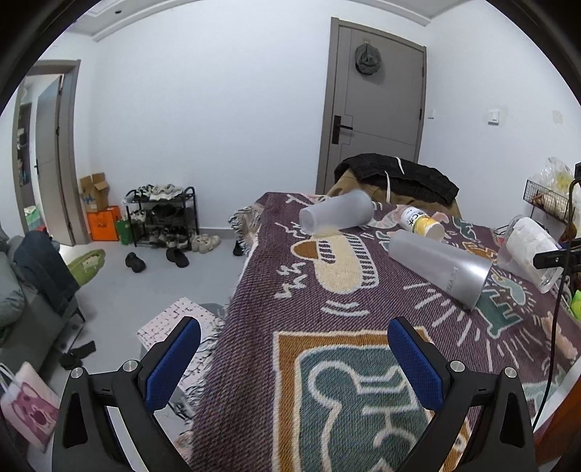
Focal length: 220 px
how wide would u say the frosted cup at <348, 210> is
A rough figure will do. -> That'd be about 7 cm.
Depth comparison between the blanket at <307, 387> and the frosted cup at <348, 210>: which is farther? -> The frosted cup is more distant.
